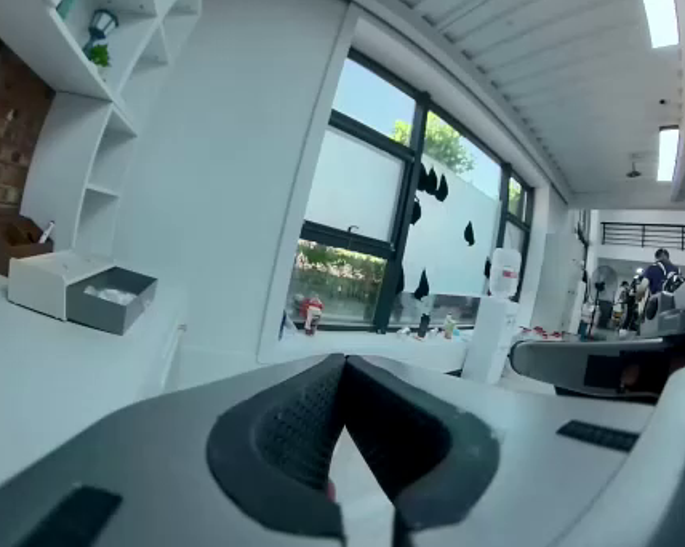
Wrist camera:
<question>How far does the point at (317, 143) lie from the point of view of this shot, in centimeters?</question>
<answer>~120.1 cm</answer>
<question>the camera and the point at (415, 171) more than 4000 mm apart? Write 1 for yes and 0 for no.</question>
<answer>0</answer>
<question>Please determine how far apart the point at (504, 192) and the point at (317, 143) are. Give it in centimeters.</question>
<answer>~280.0 cm</answer>
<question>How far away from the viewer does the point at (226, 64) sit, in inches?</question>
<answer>~33.4 in</answer>
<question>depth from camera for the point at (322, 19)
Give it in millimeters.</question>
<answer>~1012 mm</answer>
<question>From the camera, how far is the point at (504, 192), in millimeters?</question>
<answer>~2743 mm</answer>
